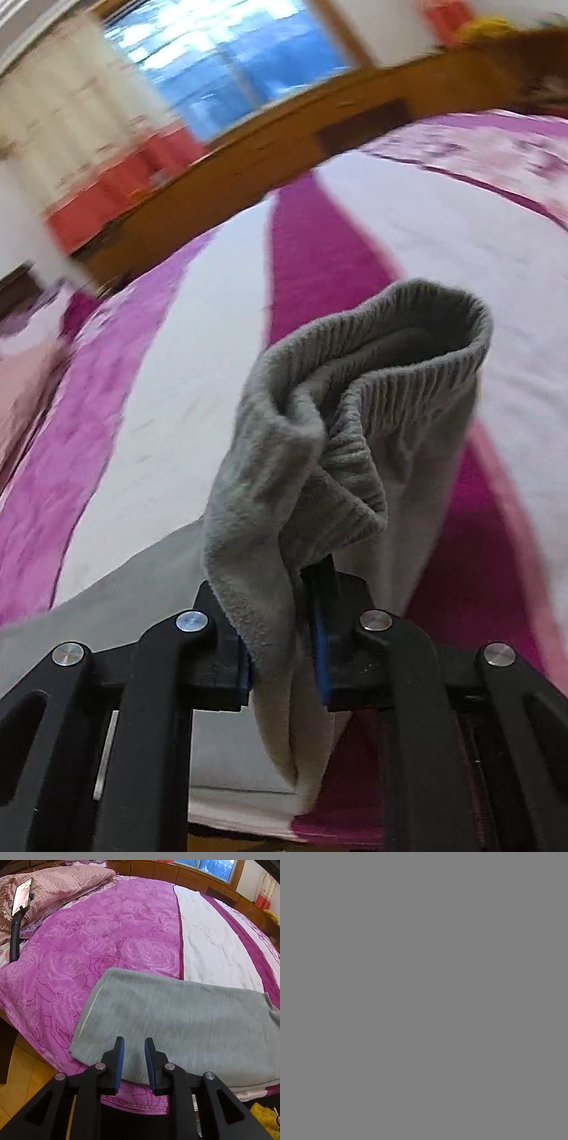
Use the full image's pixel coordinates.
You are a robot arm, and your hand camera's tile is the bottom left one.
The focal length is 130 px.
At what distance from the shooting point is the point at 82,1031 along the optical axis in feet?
0.44

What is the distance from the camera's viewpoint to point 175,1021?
16.2 centimetres

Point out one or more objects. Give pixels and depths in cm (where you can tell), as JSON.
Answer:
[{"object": "purple rose-patterned blanket", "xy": [95, 946], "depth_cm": 22.9}, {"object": "holder", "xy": [15, 937]}, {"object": "pink quilt", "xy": [52, 892]}]

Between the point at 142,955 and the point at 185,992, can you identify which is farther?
the point at 142,955

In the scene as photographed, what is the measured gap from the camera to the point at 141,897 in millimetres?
451

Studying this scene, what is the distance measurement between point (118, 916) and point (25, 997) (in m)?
0.32

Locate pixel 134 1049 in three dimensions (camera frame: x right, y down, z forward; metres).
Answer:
(-0.006, 0.054, 0.139)

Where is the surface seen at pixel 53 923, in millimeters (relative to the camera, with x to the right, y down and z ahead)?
(-238, -221, 264)

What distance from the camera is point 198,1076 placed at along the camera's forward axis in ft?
0.23

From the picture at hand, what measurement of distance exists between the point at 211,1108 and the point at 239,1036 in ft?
0.61

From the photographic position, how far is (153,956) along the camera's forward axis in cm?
23.0

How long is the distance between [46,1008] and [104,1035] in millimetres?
85

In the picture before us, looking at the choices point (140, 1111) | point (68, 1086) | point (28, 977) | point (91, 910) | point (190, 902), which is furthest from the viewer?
point (190, 902)

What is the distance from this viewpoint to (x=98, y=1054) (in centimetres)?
12.7

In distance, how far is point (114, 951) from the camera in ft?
0.73

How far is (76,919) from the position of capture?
0.29 metres

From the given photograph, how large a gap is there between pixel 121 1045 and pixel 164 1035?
0.07 meters

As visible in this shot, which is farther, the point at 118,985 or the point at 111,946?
the point at 111,946
